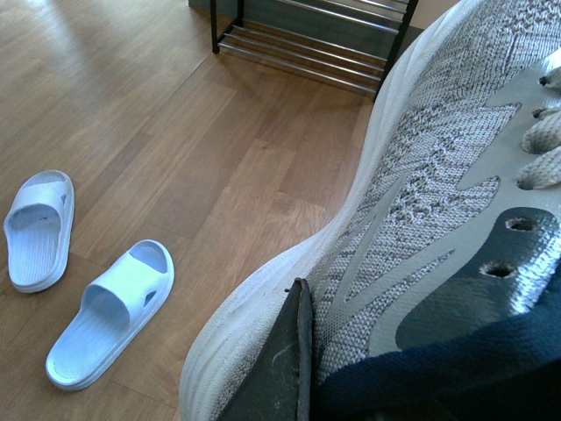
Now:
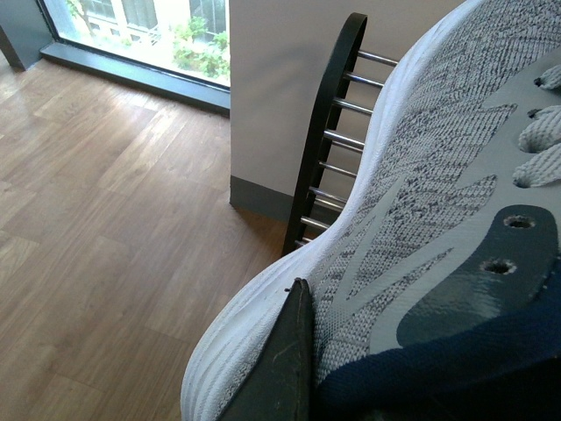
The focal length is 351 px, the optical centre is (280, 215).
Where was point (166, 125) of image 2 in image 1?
hidden
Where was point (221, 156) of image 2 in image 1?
hidden
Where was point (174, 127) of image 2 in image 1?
hidden
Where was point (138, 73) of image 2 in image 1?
hidden
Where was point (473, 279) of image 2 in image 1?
on the gripper
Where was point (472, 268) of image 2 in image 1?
on the gripper
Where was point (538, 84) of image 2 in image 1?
on the gripper
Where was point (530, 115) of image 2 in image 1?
on the gripper
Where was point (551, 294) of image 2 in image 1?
on the gripper
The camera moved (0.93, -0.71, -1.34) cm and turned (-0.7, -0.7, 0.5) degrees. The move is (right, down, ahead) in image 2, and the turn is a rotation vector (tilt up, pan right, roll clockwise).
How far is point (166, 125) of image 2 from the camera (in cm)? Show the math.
Same point in image 1: hidden, so can't triangulate
Estimated depth ≈ 105.9 cm
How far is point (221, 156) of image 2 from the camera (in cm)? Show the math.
Same point in image 1: hidden, so can't triangulate
Estimated depth ≈ 100.2 cm
